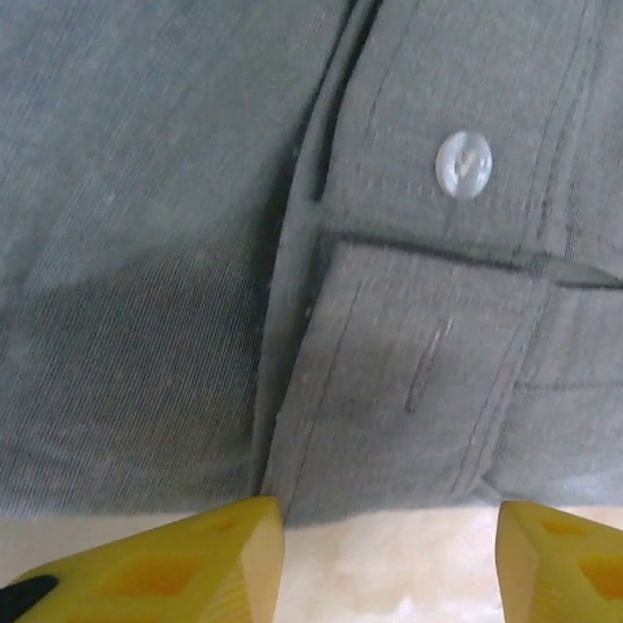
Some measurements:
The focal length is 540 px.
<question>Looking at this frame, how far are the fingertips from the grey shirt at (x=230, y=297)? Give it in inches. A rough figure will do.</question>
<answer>2 inches</answer>
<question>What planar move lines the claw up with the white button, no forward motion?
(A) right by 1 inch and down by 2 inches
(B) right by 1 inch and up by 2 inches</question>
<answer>B</answer>
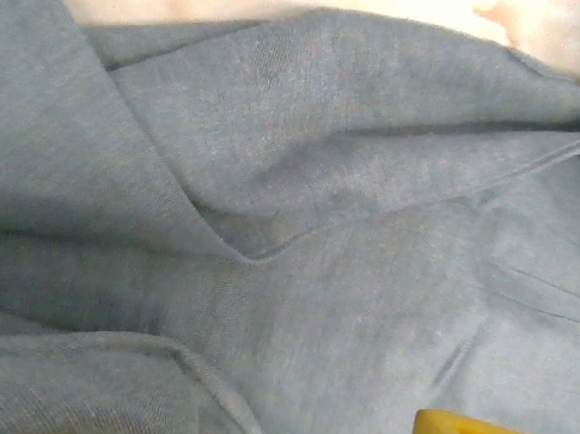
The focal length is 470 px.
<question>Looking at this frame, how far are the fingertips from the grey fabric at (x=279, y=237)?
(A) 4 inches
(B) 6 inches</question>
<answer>A</answer>
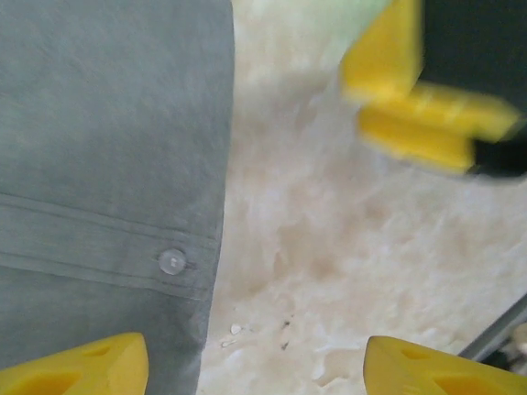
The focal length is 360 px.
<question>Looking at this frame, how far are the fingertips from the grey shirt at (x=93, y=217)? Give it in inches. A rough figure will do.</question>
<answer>4 inches</answer>
